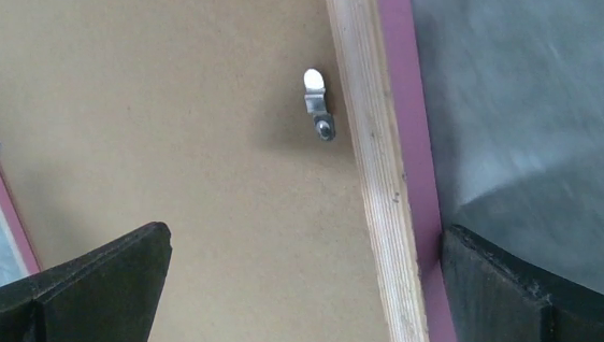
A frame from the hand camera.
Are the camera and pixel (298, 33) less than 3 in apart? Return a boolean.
False
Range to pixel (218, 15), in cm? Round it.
17
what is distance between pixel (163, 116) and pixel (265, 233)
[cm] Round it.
7
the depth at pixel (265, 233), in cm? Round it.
20
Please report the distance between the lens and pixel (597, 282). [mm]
126
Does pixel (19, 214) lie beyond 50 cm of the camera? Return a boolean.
False
